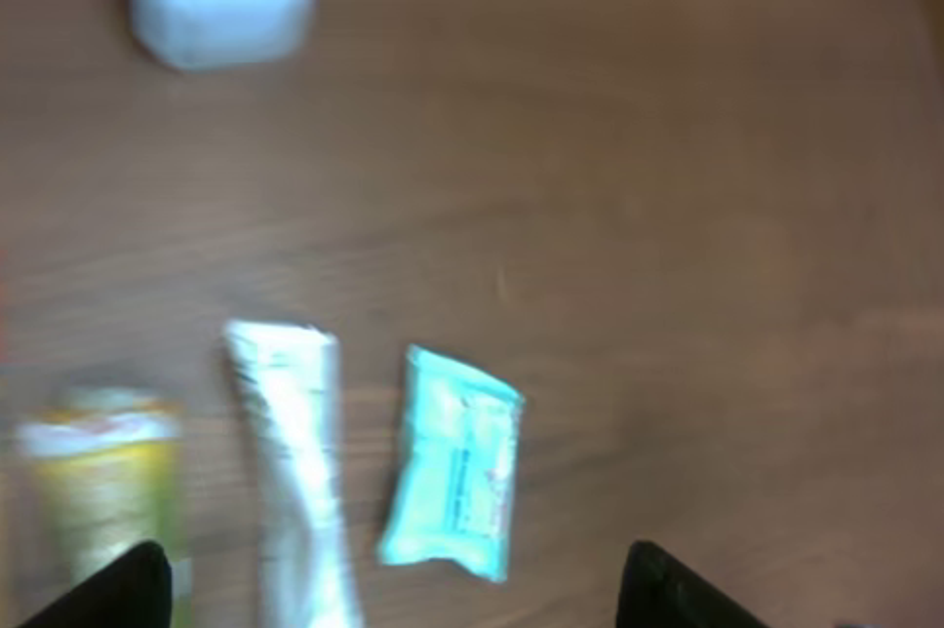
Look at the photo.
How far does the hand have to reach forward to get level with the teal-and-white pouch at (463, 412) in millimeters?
270 millimetres

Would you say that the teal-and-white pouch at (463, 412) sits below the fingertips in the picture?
no

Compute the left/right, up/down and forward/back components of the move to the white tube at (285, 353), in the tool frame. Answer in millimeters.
left by 55 millimetres, down by 84 millimetres, forward by 246 millimetres

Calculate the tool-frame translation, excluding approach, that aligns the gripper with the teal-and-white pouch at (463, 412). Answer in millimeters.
right by 50 millimetres, down by 137 millimetres

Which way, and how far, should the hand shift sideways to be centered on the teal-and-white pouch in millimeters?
right by 50 millimetres

